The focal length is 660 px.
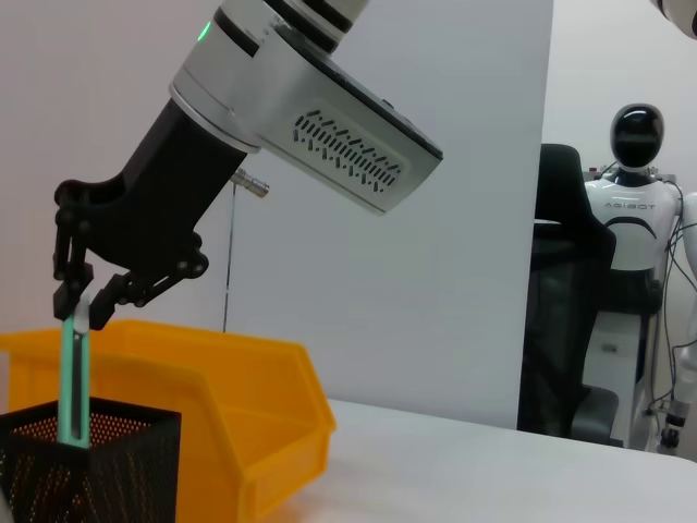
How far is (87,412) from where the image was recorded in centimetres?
36.2

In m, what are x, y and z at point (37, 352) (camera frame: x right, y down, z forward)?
(-0.211, 0.061, 0.465)

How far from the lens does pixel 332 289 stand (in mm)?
872

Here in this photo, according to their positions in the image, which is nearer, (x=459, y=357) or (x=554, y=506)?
(x=554, y=506)

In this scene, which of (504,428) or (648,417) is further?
(648,417)

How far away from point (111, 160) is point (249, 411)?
0.31 meters

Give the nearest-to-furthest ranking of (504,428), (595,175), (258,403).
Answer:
(258,403) → (504,428) → (595,175)

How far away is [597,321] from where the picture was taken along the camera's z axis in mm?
2384

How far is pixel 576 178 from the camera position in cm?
152.0

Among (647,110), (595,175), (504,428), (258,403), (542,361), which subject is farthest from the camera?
(595,175)

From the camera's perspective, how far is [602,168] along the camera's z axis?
2406mm

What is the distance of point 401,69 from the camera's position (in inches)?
33.09

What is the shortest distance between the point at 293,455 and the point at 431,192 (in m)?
0.46

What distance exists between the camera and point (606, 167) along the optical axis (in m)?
2.34

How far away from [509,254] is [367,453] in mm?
308

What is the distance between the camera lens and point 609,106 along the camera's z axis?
8.261 feet

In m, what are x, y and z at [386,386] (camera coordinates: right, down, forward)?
(0.058, 0.158, 0.857)

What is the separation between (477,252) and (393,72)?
0.824 feet

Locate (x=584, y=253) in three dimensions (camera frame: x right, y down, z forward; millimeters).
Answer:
(563, -25, 1547)

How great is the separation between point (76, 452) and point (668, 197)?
222.9cm

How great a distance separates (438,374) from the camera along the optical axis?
83.8cm

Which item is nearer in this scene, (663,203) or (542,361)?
(542,361)

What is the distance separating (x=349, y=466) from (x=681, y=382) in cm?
185.8
